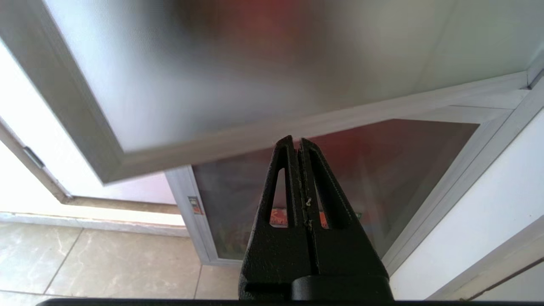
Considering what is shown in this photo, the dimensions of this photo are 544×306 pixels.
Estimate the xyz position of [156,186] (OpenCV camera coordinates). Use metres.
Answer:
(-0.457, 0.135, 1.081)

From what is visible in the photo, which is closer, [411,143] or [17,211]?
[411,143]

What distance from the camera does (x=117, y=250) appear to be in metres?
1.22

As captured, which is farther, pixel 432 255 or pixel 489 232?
pixel 432 255

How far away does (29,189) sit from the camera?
1.12m

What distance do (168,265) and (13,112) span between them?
78.6 cm

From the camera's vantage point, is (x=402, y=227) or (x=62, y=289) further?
(x=62, y=289)

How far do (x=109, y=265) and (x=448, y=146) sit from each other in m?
1.32

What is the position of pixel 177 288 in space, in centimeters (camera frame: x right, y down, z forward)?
(-38.7, 55.6, 111.3)

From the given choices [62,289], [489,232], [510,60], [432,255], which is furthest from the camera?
[62,289]

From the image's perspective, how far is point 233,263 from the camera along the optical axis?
1.03 m

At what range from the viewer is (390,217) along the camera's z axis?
69.9cm

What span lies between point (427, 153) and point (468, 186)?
15.4 centimetres

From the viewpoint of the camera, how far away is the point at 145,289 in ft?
3.63

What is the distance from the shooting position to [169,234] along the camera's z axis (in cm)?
127.5

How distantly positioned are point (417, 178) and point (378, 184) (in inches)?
3.18

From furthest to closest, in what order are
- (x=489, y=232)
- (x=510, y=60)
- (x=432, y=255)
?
1. (x=432, y=255)
2. (x=489, y=232)
3. (x=510, y=60)

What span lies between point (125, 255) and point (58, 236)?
338mm

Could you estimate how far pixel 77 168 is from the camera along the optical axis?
1.04 m

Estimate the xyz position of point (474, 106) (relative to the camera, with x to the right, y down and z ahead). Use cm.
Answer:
(32.5, -7.4, 43.8)

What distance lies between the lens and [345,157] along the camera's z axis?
0.56 metres

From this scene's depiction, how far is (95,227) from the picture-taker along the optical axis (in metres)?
1.27

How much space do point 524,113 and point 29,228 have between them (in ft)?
5.93
